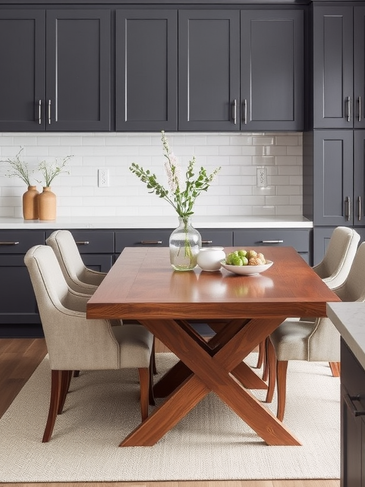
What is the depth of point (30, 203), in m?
5.617
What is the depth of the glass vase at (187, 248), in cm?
374.2
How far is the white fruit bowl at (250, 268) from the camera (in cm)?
360.0
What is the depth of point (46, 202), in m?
5.559
